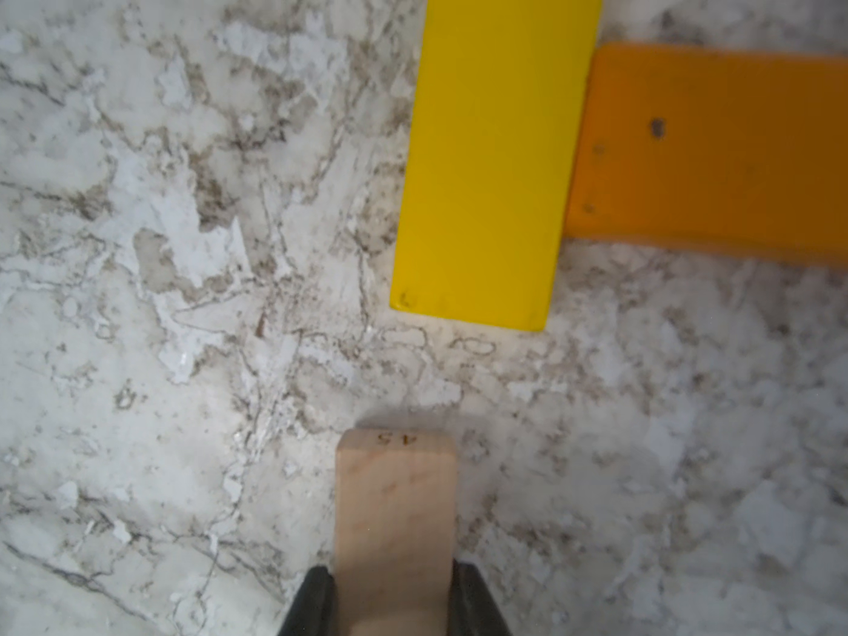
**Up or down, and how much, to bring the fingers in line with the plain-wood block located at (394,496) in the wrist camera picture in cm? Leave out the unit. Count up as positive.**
+2.9

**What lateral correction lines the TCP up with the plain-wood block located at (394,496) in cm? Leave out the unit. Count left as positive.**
-0.2

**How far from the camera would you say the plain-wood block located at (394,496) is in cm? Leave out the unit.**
8.2

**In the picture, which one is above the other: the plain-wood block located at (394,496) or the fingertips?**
the plain-wood block located at (394,496)

